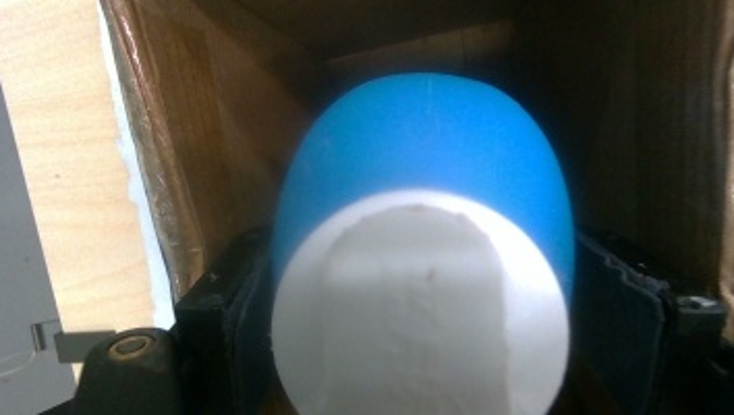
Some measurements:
In terms of distance to the camera, between the open cardboard box near (x=608, y=98) and pixel (x=92, y=88) the larger belongs to pixel (x=92, y=88).
Measured from the camera, pixel (x=587, y=125) is 119 mm away.
The estimated depth of pixel (x=357, y=54) from the camera is 219 mm.
In the real scene, pixel (x=461, y=61) and the open cardboard box near (x=608, y=98) are separated by 124 mm, point to point.
Taking depth into account, pixel (x=183, y=137) and pixel (x=720, y=3) are 90 mm apart.
Of pixel (x=129, y=92) and pixel (x=461, y=61), the one sitting further away is pixel (x=461, y=61).
